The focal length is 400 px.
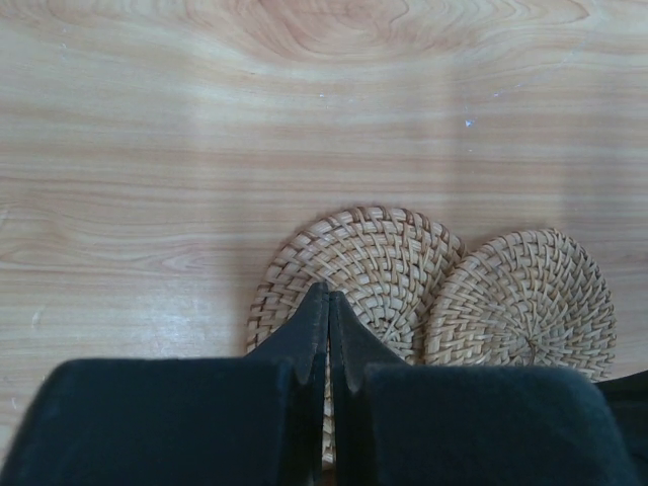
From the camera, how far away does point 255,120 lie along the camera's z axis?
15.4 cm

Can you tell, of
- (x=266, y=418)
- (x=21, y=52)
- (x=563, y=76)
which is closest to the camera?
(x=266, y=418)

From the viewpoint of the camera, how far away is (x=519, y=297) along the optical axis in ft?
0.561

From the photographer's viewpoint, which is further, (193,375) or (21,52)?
(21,52)

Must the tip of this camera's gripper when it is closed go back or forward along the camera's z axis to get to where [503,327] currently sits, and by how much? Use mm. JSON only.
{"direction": "forward", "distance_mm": 21}

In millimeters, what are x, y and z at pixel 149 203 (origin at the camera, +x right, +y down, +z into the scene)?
(-68, -16, 147)

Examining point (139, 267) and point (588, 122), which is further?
point (588, 122)

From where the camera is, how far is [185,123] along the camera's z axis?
0.489 ft

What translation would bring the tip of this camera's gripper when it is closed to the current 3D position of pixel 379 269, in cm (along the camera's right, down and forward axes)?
(2.0, -0.9, 1.0)

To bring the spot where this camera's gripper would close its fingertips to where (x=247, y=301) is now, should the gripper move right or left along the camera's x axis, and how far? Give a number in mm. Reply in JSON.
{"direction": "left", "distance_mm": 32}

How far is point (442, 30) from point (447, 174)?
0.062m

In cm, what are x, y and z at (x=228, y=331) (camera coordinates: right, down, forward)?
(-4.0, 3.3, 15.4)

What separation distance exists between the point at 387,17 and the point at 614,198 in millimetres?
134

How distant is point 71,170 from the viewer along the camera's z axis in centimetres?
14.2

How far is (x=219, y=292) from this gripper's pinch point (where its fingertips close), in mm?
42

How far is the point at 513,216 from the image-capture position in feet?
0.568

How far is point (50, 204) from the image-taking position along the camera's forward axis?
14.1cm

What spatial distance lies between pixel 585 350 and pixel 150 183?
0.666ft

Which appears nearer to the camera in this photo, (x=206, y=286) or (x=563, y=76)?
(x=206, y=286)

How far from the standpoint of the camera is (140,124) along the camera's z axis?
146 mm

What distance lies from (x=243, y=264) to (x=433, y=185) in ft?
0.278

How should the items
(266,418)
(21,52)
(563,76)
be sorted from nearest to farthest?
(266,418), (21,52), (563,76)

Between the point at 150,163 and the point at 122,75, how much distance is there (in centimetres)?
3.4

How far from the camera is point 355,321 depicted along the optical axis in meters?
0.106

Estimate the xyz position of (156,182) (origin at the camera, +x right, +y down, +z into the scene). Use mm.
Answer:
(-65, -24, 148)

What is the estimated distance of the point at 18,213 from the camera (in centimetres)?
13.9

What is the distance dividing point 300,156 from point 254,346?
3.00 inches
